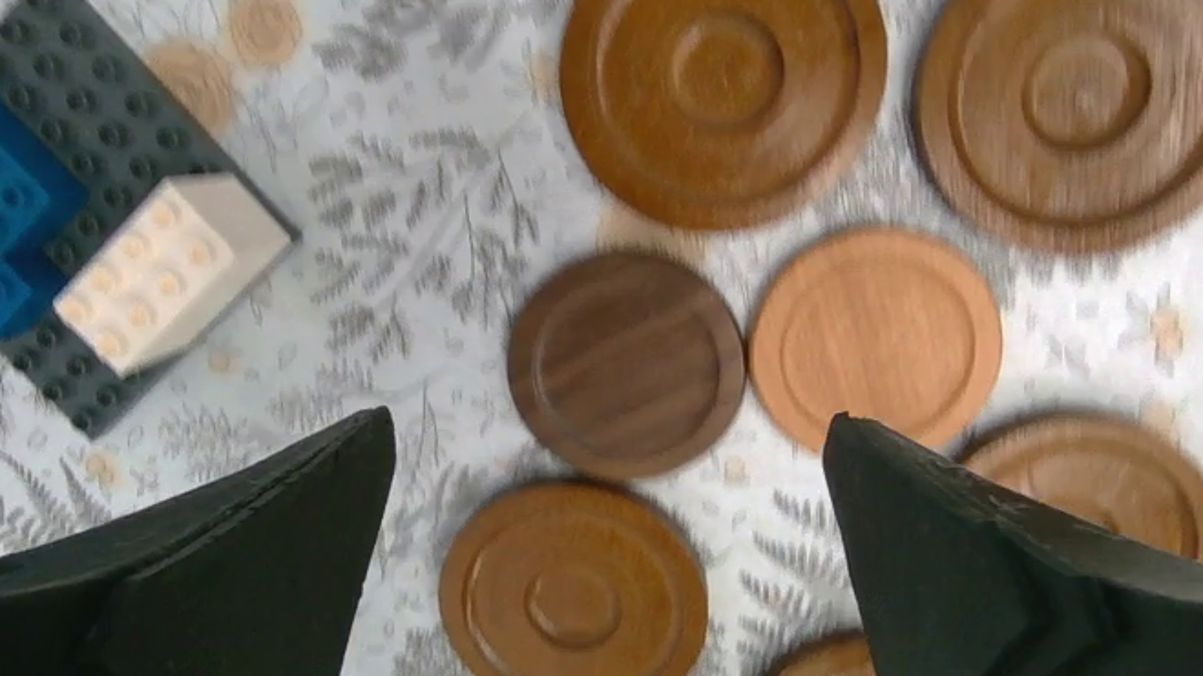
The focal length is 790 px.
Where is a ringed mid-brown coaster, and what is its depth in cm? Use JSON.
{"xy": [725, 50], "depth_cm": 26.6}
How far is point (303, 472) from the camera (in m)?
0.110
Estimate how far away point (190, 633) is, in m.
0.081
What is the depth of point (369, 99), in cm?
28.5
